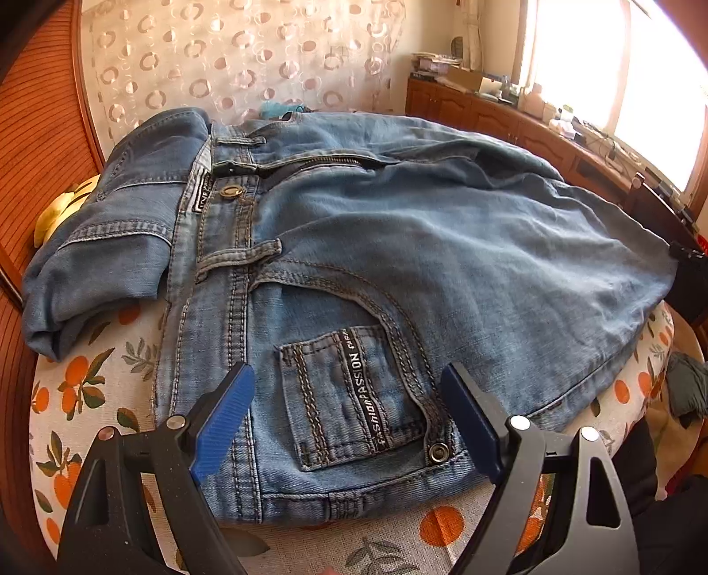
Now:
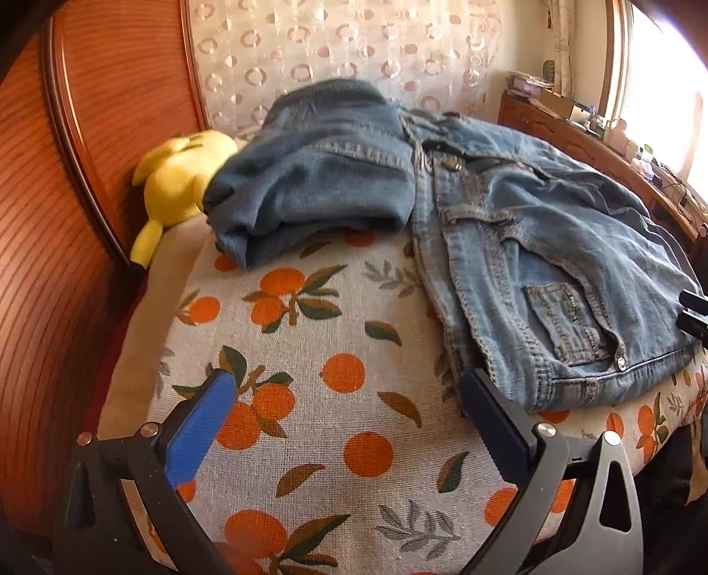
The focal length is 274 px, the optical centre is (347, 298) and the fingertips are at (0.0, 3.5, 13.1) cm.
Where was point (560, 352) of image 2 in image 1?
[303, 450]
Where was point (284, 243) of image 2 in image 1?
[68, 337]
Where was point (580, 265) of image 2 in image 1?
[390, 292]
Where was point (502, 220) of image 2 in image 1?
[262, 258]
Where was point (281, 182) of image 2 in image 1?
[51, 285]
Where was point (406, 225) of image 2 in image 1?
[159, 292]
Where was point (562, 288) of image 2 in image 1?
[341, 341]
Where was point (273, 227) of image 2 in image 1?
[59, 324]
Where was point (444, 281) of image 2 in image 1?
[170, 362]
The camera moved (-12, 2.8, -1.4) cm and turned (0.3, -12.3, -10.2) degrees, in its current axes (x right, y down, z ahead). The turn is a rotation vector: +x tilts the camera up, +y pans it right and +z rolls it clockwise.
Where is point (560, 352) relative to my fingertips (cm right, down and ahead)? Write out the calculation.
Match in image 1: (303, 450)
Lens distortion: too large to triangulate
Depth by eye: about 11.3 cm
Right of the camera: about 11.5 cm
Down from the camera: about 2.9 cm
Offset = (right, down, depth) - fingertips = (11.5, 2.9, 11.3) - (0.0, 3.5, 13.1) = (11.5, -0.6, -1.8) cm
Between the fingers? no
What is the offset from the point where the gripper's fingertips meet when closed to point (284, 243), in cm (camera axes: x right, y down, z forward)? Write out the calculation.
Match in image 1: (68, 337)
Lens distortion: too large to triangulate
Depth by eye: about 15.8 cm
Right of the camera: about -3.8 cm
Down from the camera: about -3.3 cm
Offset = (right, down, depth) - fingertips = (-3.8, -3.3, 15.8) - (0.0, 3.5, 13.1) = (-3.8, -6.8, 2.7) cm
Between the fingers? no
